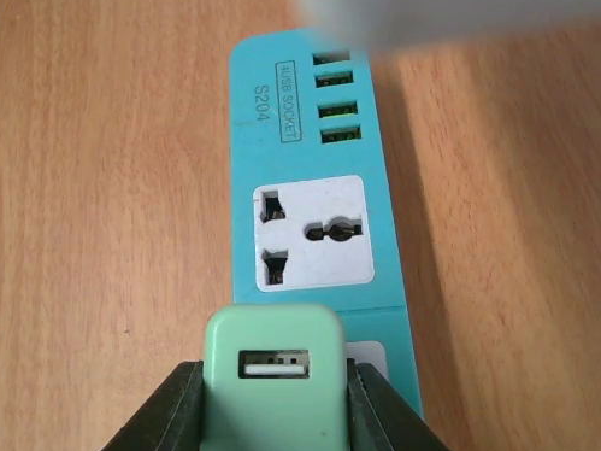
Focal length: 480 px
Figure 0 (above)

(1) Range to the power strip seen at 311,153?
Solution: 15.0 centimetres
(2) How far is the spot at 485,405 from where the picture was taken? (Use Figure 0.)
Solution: 14.6 centimetres
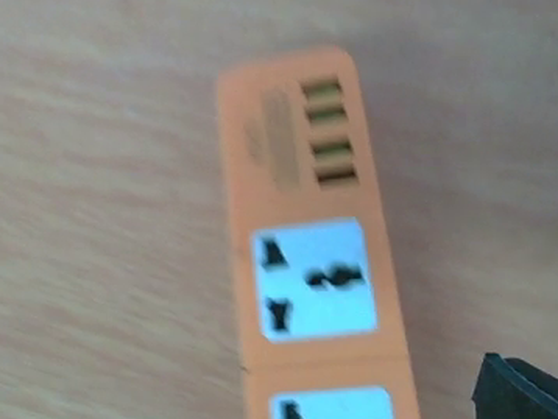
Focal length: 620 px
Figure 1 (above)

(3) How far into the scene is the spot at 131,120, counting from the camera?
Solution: 25.1 centimetres
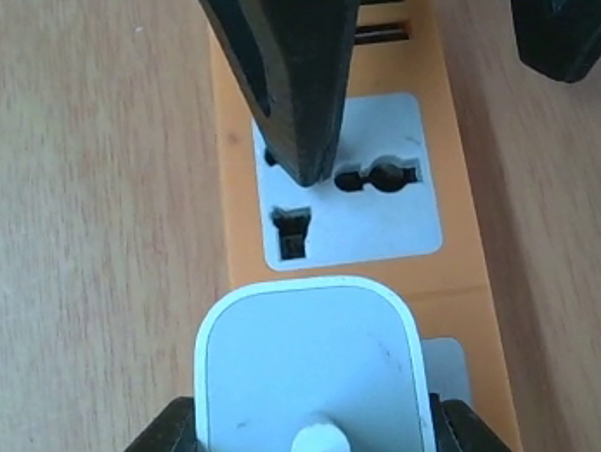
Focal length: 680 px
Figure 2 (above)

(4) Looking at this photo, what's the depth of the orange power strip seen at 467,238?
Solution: 12.9 centimetres
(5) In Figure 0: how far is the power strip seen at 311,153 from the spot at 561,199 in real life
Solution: 8.9 centimetres
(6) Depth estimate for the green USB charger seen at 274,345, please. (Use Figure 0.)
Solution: 8.3 centimetres
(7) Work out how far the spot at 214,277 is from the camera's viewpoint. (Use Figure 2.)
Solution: 15.9 centimetres
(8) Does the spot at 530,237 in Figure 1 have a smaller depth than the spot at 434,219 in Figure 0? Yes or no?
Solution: no
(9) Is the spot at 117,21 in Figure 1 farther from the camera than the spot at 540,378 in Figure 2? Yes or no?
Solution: yes
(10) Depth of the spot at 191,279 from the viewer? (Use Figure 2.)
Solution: 15.8 centimetres
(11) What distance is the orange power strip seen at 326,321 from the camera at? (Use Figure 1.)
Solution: 18.7 centimetres
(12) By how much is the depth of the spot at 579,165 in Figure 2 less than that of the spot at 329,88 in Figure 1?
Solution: 4.5 centimetres
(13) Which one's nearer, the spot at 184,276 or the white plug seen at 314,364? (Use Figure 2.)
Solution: the white plug seen at 314,364
